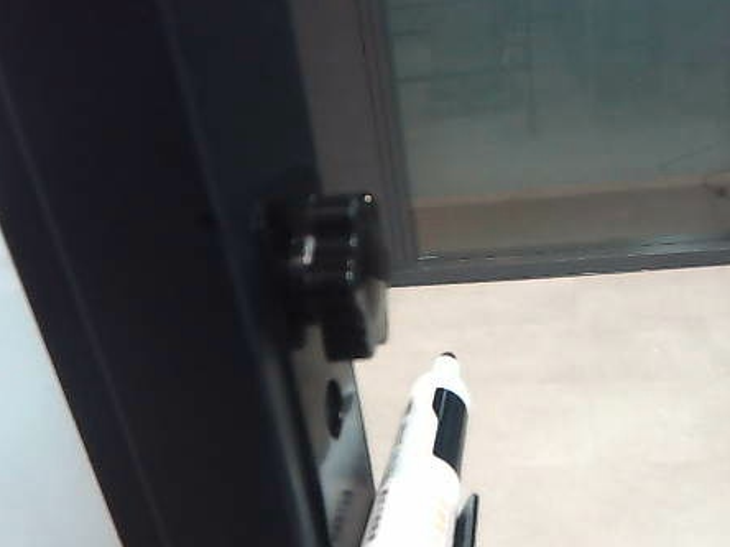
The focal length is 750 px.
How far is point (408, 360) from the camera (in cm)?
187.8
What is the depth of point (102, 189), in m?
0.08
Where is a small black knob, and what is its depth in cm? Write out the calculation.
Position in the image: (339, 257)
Opposite edges: (338, 196), (338, 358)
Apparent span = 358 − 196 = 162 px
Physical span ≈ 2.1 cm
Depth = focal length × physical span ÷ apparent span = 750 × 2.1 ÷ 162 = 9.7 cm
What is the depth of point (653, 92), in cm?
197.0
